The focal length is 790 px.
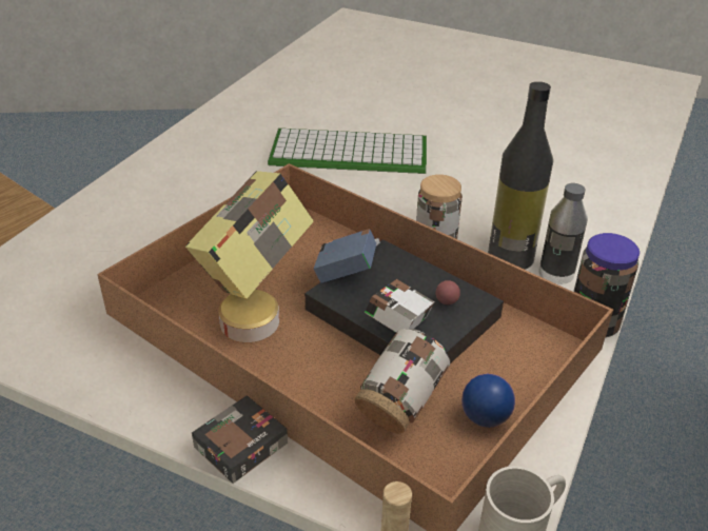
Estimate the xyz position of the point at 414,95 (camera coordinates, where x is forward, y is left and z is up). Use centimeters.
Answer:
(175.2, -13.5, 37.9)

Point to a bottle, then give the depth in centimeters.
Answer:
[564, 236], 117.7 centimeters

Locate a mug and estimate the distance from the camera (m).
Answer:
[519,499], 0.887 m

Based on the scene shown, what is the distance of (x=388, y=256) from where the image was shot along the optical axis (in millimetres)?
1222

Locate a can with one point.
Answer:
[249, 316]

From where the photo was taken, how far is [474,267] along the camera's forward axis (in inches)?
47.01

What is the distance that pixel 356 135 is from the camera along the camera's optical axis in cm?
157.4

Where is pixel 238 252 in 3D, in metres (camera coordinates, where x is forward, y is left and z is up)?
(1.097, 0.161, 0.018)

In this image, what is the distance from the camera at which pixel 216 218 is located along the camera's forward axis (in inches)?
44.13

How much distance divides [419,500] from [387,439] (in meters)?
0.129

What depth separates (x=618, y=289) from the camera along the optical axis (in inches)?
42.21

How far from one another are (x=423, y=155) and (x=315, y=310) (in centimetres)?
49.4

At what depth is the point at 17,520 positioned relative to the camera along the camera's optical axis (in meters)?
1.940

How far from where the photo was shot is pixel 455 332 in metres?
1.088

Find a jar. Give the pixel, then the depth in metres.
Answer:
[608, 274], 1.058 metres

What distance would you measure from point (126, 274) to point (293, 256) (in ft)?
0.866

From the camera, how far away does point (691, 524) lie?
1.956m

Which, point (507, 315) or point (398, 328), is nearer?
point (398, 328)

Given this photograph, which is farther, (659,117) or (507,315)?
(659,117)

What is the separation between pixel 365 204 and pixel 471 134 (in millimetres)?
432

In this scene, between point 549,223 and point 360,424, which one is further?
point 549,223
